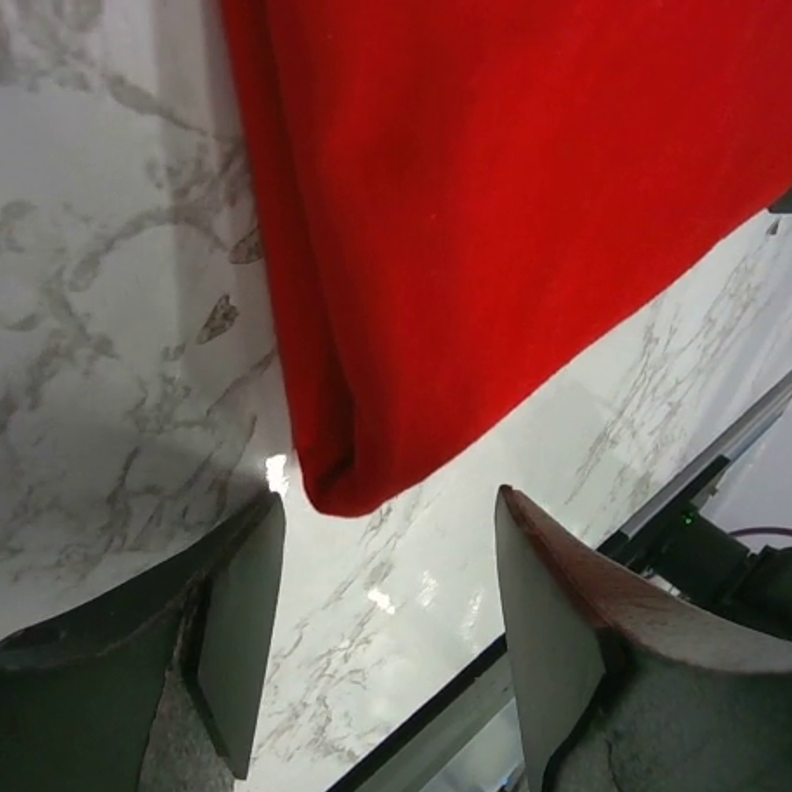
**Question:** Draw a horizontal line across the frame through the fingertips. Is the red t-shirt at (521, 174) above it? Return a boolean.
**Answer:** True

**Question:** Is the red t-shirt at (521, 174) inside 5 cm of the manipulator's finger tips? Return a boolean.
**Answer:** False

